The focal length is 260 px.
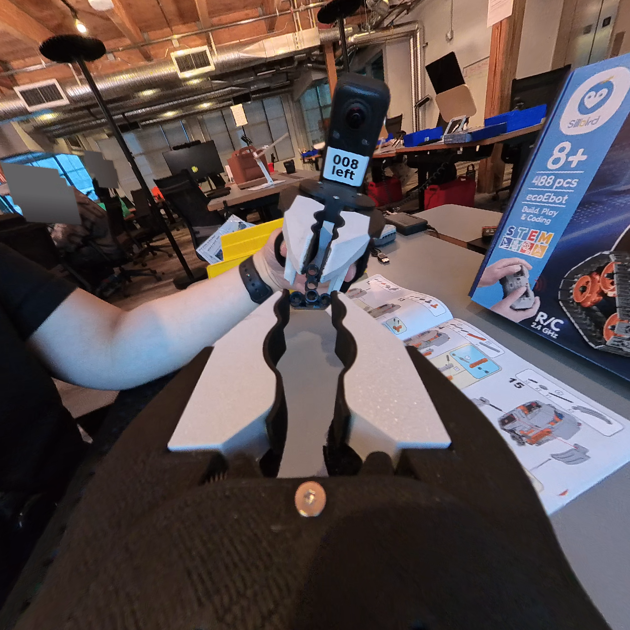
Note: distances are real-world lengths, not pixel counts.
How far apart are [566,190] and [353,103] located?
8.07 inches

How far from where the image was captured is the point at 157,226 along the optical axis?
4.074 meters

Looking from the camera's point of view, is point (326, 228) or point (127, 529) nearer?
point (127, 529)

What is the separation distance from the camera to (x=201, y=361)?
8.8 cm

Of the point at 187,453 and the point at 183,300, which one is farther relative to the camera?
the point at 183,300

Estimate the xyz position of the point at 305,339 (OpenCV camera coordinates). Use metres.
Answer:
(-0.013, 0.035, 0.375)

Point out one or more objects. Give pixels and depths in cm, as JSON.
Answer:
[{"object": "thin black holed beam", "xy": [315, 269], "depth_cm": 15.2}, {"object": "blue toy box", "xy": [562, 204], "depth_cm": 23.9}, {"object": "open instruction booklet", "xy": [477, 368], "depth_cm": 26.3}]

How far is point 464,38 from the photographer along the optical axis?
4747 mm

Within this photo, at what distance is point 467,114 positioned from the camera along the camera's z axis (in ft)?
6.778

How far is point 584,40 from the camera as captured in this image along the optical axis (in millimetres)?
4498

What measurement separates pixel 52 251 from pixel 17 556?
2580 millimetres

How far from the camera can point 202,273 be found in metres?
2.867

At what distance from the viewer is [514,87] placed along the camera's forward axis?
2.373 metres

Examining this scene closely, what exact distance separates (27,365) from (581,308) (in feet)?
1.708

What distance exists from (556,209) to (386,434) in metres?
0.299

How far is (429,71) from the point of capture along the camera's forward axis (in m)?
2.047

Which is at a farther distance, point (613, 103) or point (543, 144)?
point (543, 144)

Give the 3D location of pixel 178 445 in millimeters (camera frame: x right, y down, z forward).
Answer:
(-33, 31, 63)
